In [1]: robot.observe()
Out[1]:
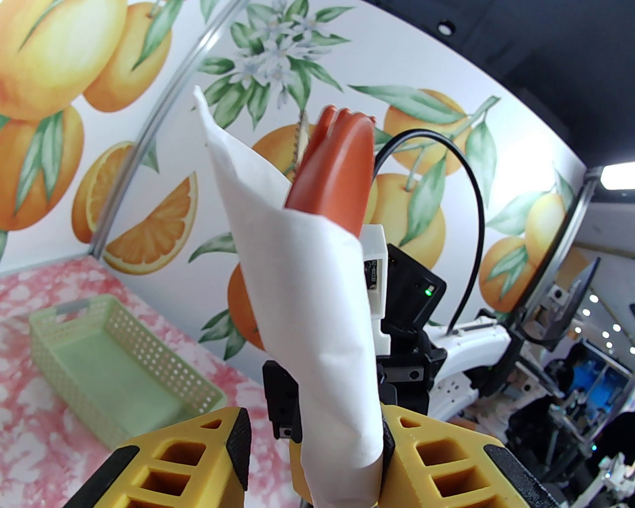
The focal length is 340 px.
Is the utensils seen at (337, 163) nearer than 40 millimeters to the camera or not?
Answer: No.
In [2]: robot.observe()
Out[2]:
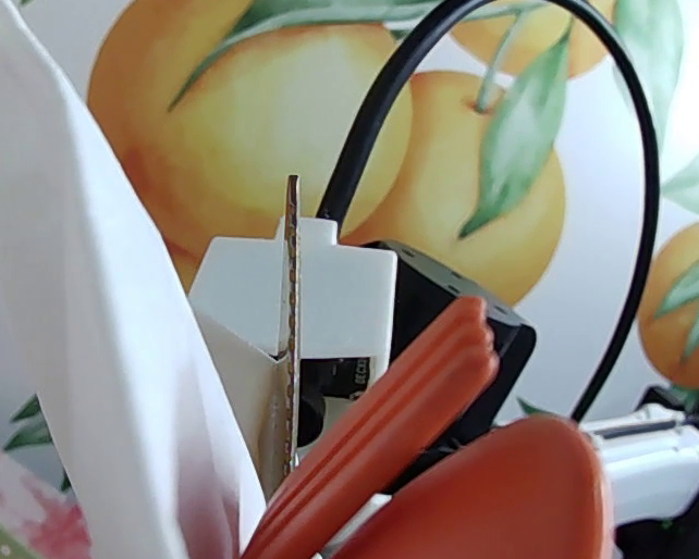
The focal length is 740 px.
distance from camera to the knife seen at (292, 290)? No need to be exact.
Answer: ~136 millimeters.
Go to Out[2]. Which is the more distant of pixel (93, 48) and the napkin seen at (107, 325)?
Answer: Pixel (93, 48).
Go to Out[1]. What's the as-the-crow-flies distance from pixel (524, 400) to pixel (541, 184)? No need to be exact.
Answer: ~601 millimeters.
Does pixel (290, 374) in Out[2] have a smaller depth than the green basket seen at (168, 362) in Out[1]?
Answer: Yes.
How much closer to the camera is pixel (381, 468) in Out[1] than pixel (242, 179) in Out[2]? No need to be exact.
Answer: 625 millimeters.
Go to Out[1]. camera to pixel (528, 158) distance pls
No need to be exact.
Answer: ~649 millimeters.
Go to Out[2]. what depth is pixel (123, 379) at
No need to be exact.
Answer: ~65 millimeters.
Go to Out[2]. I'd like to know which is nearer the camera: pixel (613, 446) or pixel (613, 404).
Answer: Pixel (613, 446).
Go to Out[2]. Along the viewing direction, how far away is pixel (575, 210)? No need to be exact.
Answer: ~708 millimeters.
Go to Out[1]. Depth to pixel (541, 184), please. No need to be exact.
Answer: ~653 millimeters.
